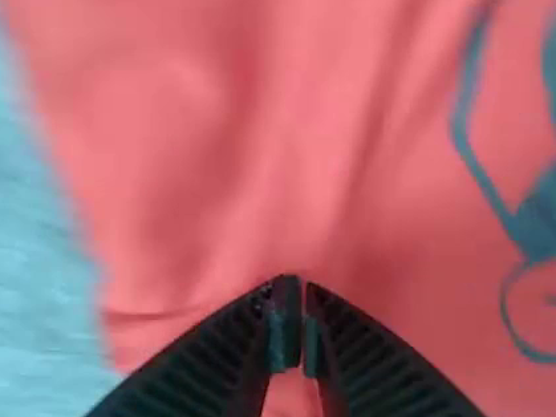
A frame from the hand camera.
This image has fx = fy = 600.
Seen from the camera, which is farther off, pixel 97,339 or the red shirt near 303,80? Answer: The farther one is pixel 97,339.
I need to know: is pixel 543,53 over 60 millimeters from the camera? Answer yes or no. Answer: Yes
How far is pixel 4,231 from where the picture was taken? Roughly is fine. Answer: The depth is 150 millimeters.
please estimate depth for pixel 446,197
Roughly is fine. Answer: It's roughly 139 millimeters from the lens.
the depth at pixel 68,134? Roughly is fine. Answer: 136 millimeters.
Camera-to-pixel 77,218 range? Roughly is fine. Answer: Around 145 millimeters.
